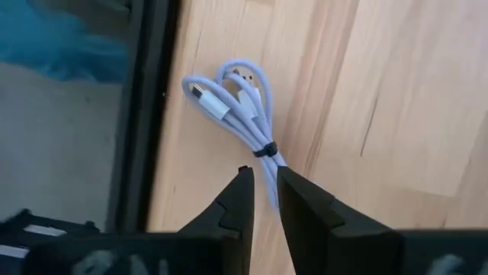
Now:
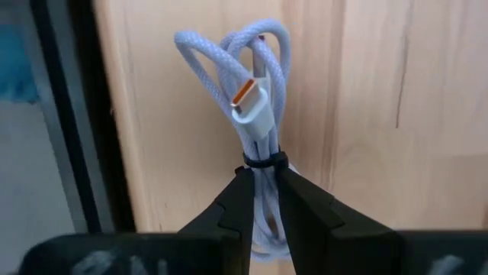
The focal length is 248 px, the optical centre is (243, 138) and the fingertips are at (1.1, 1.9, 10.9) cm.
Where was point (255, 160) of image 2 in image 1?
[255, 150]
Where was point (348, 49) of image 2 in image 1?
[338, 96]
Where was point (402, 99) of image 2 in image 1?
[368, 138]
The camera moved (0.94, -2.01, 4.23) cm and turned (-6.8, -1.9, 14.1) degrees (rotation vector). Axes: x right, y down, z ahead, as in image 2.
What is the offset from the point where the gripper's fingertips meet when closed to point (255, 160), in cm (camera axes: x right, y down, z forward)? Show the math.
Same point in image 1: (255, 150)
Lens distortion: small
Corrected for the turn = (255, 150) rotated by (6.8, 1.9, -14.1) degrees = (262, 117)
Disparity in y = 117 - 160 = -43 px
Pixels from centre = 117 - 138 = -21 px
Depth = (focal length · move down - pixels from centre · move ahead) / disparity = (248 · (-2.01) - (-21) · 4.23) / (-43) = (-498.48 - (-88.83)) / (-43) = -409.65 / (-43) = 9.5 cm
Right of the camera = (x - centre x) · depth / focal length = (255 - 243) · 9.5 / 248 = 0.5 cm
Down from the camera = (y - centre y) · depth / focal length = (160 - 138) · 9.5 / 248 = 0.8 cm
From the fingertips = (right, down, depth) - fingertips = (0.5, 0.8, 9.5) - (1.1, 1.9, 10.9) = (-0.6, -1.1, -1.4) cm
Would closing now pinch that exact spot? maybe
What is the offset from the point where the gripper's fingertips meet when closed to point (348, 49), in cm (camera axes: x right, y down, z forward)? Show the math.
Same point in image 1: (338, 96)
Lens distortion: small
Corrected for the turn = (338, 96) rotated by (6.8, 1.9, -14.1) degrees = (333, 40)
Disparity in x = 333 - 348 = -15 px
Pixels from centre = 333 - 243 = 90 px
Depth = (focal length · move right - pixels from centre · move ahead) / disparity = (248 · 0.94 - 90 · 4.23) / (-15) = (233.12 - 380.7) / (-15) = -147.58 / (-15) = 9.8 cm
Right of the camera = (x - centre x) · depth / focal length = (348 - 243) · 9.8 / 248 = 4.1 cm
Down from the camera = (y - centre y) · depth / focal length = (49 - 138) · 9.8 / 248 = -3.5 cm
From the fingertips = (right, down, depth) - fingertips = (4.1, -3.5, 9.8) - (1.1, 1.9, 10.9) = (3.0, -5.4, -1.1) cm
Would closing now pinch that exact spot? no
